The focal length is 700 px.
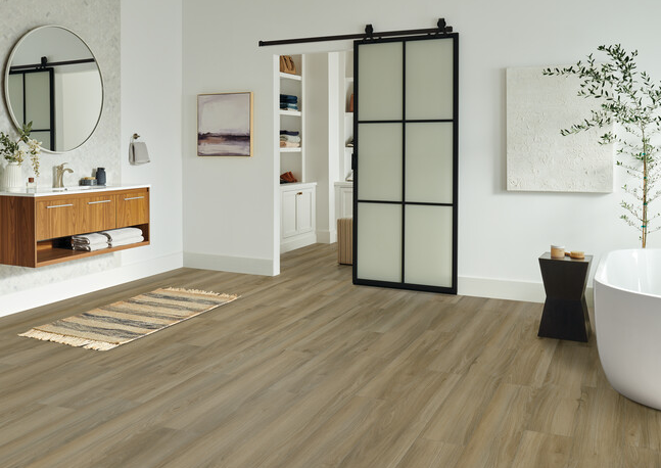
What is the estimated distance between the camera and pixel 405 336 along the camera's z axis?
452 centimetres

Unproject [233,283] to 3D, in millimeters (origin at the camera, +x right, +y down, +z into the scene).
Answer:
(-868, 443, 6210)

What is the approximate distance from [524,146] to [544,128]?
0.19m

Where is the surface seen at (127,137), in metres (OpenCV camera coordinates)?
(-1.80, -0.85, 6.13)

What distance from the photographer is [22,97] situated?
4.99 m

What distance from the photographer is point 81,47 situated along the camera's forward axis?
18.2 feet

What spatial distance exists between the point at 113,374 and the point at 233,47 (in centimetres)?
385

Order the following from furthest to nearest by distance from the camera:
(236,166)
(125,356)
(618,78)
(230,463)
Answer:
(236,166) → (618,78) → (125,356) → (230,463)

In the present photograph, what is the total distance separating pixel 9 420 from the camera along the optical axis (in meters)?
3.02

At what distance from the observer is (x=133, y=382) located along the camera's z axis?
355 centimetres

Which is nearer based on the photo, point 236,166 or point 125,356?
point 125,356

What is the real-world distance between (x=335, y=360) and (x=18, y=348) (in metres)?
1.90

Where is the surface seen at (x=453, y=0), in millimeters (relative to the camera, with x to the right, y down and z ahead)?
(975, -1860, 5645)

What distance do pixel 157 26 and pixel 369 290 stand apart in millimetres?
3138

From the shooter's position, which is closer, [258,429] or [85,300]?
[258,429]

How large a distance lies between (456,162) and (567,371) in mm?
2279

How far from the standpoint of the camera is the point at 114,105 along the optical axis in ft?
19.6

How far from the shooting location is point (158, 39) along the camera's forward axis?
6.49m

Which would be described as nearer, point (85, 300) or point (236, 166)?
point (85, 300)

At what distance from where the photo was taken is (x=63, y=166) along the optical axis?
5.39m

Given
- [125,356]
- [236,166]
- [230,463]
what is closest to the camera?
[230,463]

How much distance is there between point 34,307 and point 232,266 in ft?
6.75

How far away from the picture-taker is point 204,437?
2.88 meters
